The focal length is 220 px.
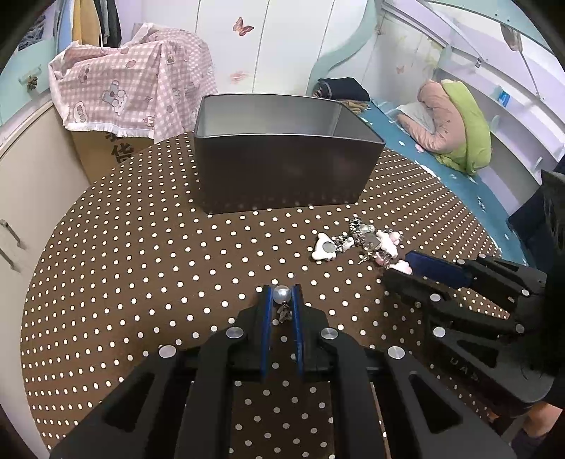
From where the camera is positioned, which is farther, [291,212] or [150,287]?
[291,212]

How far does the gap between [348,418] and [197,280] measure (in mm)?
119

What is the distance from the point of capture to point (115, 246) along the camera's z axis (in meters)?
0.134

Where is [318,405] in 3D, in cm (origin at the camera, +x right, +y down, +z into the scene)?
(2.0, 9.6, 9.6)

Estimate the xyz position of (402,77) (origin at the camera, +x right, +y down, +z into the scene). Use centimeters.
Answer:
(98.8, -132.6, 125.1)

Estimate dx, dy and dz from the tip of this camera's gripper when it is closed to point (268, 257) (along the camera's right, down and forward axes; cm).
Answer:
(-1.0, -2.1, 2.2)

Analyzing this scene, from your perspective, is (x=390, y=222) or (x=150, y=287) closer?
(x=150, y=287)

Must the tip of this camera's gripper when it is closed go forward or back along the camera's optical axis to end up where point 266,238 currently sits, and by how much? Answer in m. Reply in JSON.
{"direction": "forward", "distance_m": 0.031}

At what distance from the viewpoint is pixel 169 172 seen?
0.192 metres

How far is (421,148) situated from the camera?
43.34 inches

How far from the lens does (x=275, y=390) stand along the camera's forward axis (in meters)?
0.100

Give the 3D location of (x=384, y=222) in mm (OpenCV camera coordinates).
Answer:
(96, -14, 193)

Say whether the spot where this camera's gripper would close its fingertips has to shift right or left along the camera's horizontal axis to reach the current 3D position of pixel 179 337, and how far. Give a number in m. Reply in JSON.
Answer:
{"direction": "left", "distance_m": 0.061}

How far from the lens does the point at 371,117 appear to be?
3.993 feet

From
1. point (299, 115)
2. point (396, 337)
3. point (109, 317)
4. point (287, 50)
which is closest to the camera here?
point (109, 317)

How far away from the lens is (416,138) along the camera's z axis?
1.135m

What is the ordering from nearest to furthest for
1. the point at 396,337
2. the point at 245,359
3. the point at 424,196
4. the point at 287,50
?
the point at 245,359 < the point at 396,337 < the point at 424,196 < the point at 287,50

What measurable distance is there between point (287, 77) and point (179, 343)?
1577 mm

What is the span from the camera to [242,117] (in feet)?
0.630

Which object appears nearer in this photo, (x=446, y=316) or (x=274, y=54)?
(x=446, y=316)

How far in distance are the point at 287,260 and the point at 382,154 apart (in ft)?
0.777

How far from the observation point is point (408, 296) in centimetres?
12.1

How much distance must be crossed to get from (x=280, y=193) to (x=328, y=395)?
0.145 meters

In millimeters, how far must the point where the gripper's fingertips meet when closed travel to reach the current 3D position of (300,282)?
18

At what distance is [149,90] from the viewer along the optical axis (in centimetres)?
44.7

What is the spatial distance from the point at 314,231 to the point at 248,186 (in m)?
0.062

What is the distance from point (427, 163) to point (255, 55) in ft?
4.002
